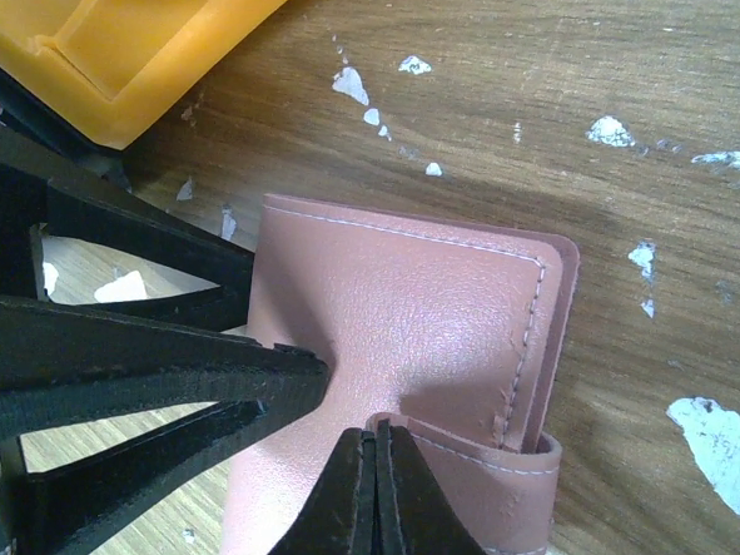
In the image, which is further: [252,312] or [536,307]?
[252,312]

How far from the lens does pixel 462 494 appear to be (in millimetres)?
93

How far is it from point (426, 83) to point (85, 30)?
0.083 metres

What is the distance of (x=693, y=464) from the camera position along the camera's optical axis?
8.9 cm

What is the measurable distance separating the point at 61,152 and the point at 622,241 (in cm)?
14.6

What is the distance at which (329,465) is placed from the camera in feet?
0.248

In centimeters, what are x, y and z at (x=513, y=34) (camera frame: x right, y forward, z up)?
(3.2, 10.8, 5.4)

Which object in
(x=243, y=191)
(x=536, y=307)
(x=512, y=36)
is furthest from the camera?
(x=243, y=191)

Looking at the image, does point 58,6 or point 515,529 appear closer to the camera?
point 515,529

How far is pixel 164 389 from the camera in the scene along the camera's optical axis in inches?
3.25

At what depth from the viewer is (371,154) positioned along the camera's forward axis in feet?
0.418

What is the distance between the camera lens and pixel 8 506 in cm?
8.2

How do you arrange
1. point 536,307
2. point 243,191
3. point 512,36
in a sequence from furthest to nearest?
point 243,191 > point 512,36 > point 536,307

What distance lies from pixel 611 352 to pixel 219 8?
11.2 cm

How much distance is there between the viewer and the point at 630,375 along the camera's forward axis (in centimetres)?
9.5

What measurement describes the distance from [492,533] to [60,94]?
5.66 inches

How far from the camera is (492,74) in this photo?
0.363 ft

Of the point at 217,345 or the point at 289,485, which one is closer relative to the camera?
the point at 217,345

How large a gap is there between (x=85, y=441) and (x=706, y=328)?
0.721ft

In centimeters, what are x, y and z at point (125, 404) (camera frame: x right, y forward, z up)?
(-3.9, 7.8, -2.0)

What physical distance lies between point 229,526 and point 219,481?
28 mm

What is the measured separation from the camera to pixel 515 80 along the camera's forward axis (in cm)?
10.8

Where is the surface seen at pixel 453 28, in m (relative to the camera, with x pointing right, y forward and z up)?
(0.020, 0.116, 0.059)
